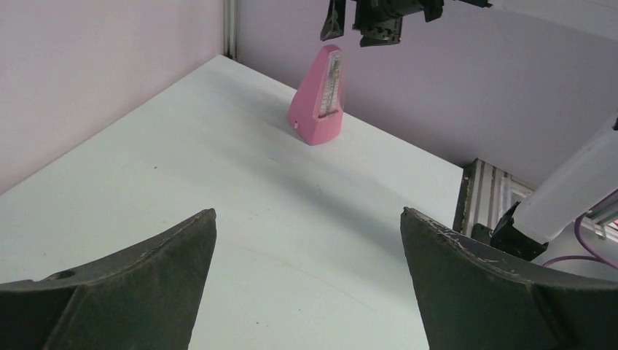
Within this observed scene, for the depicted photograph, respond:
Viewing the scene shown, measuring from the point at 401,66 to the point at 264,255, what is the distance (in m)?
0.515

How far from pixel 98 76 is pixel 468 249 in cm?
66.9

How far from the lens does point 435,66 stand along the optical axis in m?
0.686

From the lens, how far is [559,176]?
41.5 cm

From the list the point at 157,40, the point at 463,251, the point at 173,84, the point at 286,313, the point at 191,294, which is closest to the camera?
the point at 463,251

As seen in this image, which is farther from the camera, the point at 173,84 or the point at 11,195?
the point at 173,84

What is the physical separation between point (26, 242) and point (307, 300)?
42.4 centimetres

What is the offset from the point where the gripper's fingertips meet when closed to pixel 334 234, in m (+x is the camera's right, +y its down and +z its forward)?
(0.043, 0.088, 0.423)

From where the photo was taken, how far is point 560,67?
1.932ft

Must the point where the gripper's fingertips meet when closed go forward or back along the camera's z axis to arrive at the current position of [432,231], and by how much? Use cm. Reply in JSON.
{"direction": "back", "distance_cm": 3.9}

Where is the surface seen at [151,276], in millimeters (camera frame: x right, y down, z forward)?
(-45, 29, 88)

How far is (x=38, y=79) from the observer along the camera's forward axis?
1.559 ft

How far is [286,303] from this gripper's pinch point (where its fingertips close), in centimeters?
37.6

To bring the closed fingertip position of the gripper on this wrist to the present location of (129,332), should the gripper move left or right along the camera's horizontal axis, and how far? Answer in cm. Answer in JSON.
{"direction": "left", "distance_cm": 4.4}

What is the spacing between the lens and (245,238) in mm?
532

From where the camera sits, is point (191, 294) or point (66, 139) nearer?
point (191, 294)

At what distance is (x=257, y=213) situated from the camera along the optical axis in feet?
1.860

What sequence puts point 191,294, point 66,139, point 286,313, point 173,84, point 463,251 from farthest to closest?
point 173,84
point 66,139
point 286,313
point 191,294
point 463,251

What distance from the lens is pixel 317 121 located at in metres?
0.660

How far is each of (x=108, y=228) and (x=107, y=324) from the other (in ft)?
1.672

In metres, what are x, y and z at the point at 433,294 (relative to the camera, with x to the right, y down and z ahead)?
(0.043, 0.041, 0.109)

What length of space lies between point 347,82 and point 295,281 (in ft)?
1.705

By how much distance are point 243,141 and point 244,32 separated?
0.359 metres

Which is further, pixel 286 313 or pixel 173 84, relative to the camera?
pixel 173 84

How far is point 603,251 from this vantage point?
667mm

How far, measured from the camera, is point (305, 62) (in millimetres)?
818

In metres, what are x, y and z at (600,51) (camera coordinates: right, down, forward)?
(0.510, -0.218, 0.548)
